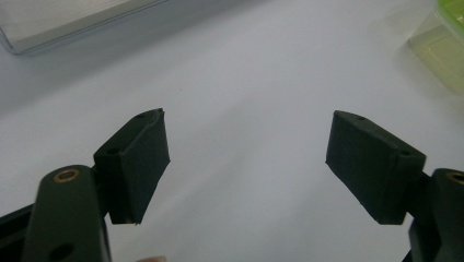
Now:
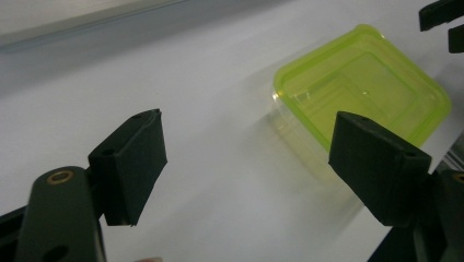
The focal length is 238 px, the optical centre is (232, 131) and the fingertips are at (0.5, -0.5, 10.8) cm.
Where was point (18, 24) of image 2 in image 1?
[38, 26]
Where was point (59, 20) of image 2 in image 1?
[77, 19]
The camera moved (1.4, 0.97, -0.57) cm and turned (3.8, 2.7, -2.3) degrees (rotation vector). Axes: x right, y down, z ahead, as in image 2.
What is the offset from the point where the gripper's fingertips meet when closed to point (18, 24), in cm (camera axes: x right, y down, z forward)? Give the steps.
In image 1: (38, 26)
Lens distortion: small
Without the rotation = (38, 26) rotated by (-3.8, -2.7, 2.3) degrees = (29, 33)
Parallax in x = 29 - 18 = 11 px
Pixels from centre = 29 - 232 = -203 px
Depth = (focal length * move right - pixels from centre * move ahead) / parallax = (238 * 1.4 - (-203) * (-0.57)) / 11 = (333.2 - 115.71) / 11 = 217.49 / 11 = 19.8 cm
Right of the camera = (x - centre x) * depth / focal length = (18 - 232) * 19.8 / 238 = -17.8 cm
Down from the camera = (y - centre y) * depth / focal length = (24 - 131) * 19.8 / 238 = -8.9 cm
From the fingertips = (right, down, depth) - fingertips = (-17.8, -8.9, 19.8) - (0.5, -0.5, 10.8) = (-18.3, -8.4, 9.0) cm
Between the fingers? no
